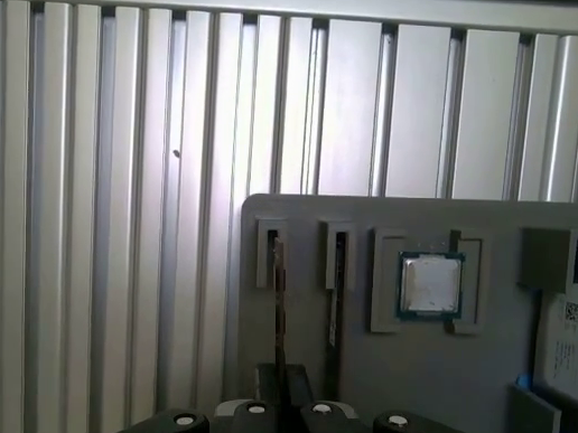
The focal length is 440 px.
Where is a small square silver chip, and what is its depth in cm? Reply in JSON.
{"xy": [431, 283], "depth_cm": 24.1}
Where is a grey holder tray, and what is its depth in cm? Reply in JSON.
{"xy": [427, 374], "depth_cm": 25.8}
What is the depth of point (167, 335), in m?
0.26
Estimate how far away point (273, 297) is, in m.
0.25
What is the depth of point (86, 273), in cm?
25.9
